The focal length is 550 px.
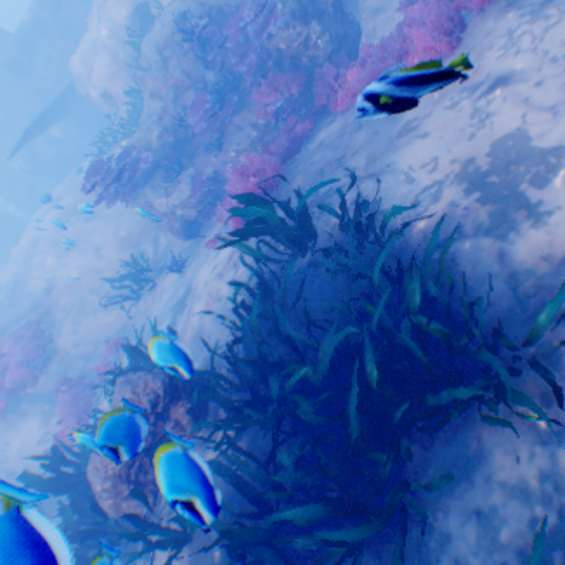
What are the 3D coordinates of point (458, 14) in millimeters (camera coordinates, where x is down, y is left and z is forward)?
(-4235, -2780, 7988)

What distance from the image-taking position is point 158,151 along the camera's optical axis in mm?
14376

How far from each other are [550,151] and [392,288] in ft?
7.81

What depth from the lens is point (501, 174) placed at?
6.22 metres

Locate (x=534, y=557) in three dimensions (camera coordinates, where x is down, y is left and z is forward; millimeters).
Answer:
(1874, -1772, 3942)

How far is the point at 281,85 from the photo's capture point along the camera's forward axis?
1116 cm

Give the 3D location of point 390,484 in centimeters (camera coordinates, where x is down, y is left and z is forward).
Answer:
(186, -106, 545)

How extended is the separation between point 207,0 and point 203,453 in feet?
37.6

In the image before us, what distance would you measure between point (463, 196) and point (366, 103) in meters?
4.10

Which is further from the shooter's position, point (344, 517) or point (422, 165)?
point (422, 165)

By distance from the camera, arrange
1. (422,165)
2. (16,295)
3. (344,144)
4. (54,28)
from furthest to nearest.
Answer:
(54,28)
(16,295)
(344,144)
(422,165)

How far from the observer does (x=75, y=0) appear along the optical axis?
25.3 meters

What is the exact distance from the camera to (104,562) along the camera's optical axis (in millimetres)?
3518

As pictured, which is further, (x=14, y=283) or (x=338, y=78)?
(x=14, y=283)

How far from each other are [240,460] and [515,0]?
7.34 m

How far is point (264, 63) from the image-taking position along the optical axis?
11986 millimetres

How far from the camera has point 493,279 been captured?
563 cm

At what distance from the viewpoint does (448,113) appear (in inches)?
288

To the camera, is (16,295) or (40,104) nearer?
(16,295)

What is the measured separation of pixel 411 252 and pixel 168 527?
4438mm

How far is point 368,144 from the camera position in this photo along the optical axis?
8.28m

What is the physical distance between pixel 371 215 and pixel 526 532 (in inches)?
147

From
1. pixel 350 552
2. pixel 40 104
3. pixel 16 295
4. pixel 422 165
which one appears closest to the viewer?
pixel 350 552
